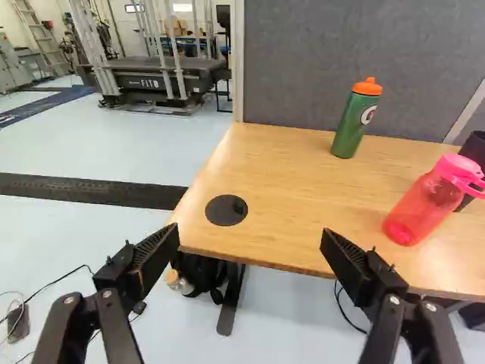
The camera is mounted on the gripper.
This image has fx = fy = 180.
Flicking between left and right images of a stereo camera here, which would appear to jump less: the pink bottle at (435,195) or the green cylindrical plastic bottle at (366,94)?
the green cylindrical plastic bottle

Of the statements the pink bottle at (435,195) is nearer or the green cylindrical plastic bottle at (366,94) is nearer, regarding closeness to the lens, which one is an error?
the green cylindrical plastic bottle is nearer

